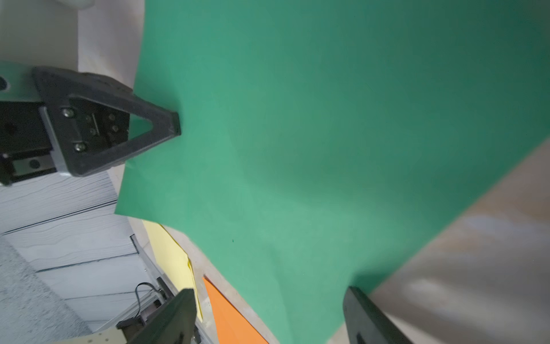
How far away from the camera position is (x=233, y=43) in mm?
85

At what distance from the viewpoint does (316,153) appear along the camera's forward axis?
0.08 meters

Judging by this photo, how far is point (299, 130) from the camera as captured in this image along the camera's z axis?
0.267 ft

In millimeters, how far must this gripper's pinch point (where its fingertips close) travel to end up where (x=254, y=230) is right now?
42

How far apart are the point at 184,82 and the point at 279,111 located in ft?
0.23

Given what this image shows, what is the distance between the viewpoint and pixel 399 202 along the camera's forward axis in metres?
0.07

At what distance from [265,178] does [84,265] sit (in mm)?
794

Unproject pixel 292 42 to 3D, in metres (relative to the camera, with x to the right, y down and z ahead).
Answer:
(0.008, -0.047, 0.070)

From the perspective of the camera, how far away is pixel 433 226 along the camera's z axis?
62 mm

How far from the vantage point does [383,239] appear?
0.244 feet

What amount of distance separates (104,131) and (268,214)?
12.9cm

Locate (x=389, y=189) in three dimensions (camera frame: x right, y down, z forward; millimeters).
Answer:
(41, 3, 67)

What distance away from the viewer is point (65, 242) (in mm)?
540

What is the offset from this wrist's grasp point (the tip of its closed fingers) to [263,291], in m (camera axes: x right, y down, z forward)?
(-0.007, 0.033, 0.062)

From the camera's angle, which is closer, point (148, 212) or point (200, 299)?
point (148, 212)

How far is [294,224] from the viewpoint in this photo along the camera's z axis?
4.10 inches

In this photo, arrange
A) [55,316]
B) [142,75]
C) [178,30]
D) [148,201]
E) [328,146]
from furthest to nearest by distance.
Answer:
[55,316] > [148,201] > [142,75] > [178,30] > [328,146]

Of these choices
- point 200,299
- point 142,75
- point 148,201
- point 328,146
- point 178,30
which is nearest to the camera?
point 328,146

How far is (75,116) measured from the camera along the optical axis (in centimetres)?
11.9

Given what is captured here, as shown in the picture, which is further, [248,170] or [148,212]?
[148,212]

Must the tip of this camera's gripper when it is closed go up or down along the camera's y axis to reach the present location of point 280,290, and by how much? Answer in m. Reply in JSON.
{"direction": "down", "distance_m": 0.024}

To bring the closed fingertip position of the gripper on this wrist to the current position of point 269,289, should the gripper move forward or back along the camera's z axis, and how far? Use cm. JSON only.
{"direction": "forward", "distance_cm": 5.4}

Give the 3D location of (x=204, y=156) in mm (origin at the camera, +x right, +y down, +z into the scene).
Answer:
(-46, -15, 133)

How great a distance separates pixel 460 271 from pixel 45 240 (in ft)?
2.68

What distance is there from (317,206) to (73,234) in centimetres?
75.0

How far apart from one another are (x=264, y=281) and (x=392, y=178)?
122 millimetres

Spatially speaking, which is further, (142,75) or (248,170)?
(142,75)
